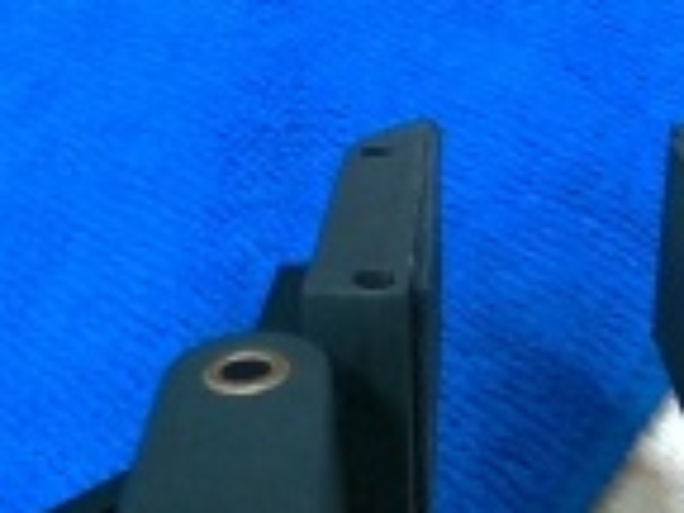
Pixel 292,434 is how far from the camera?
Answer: 0.066 metres
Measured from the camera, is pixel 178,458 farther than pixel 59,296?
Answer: no
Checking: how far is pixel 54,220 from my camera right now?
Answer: 0.153 metres
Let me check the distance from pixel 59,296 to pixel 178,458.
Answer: 0.087 metres
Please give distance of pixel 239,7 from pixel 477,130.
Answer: 0.047 metres
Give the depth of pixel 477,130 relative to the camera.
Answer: 0.148 metres
